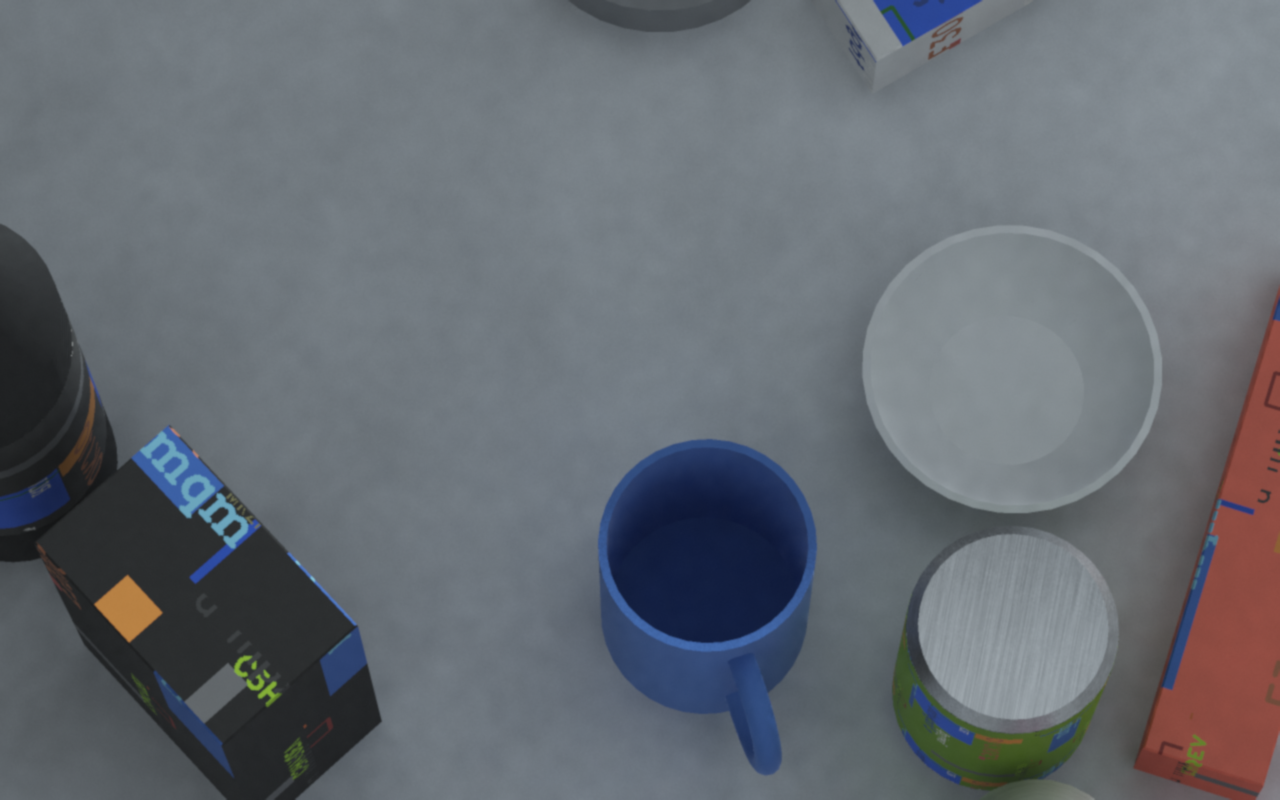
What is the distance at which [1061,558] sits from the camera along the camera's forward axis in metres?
1.713

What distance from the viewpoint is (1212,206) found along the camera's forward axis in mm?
1863

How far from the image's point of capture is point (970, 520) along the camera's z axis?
1.830 metres

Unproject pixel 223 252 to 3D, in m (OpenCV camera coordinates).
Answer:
(-0.157, -0.056, 1.859)

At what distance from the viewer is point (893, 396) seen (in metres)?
1.826

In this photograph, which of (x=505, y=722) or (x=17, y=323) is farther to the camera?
(x=505, y=722)

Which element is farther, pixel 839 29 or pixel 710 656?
pixel 839 29

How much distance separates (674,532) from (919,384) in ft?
0.353

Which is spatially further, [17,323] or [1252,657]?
[1252,657]

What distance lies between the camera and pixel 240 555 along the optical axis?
5.468ft

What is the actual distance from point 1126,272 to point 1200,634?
6.07 inches

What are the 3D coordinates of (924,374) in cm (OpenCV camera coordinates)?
(10.6, -1.0, 184.0)

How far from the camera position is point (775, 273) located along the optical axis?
1856 mm

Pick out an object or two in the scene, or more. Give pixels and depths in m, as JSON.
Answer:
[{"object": "mug", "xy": [708, 581], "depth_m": 1.820}, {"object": "can", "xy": [1003, 656], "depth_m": 1.703}]

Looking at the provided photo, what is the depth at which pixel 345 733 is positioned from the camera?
5.832ft

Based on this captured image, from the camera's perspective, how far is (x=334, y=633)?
65.33 inches

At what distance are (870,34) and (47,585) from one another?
36.9 cm

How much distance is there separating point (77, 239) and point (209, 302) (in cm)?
5.6
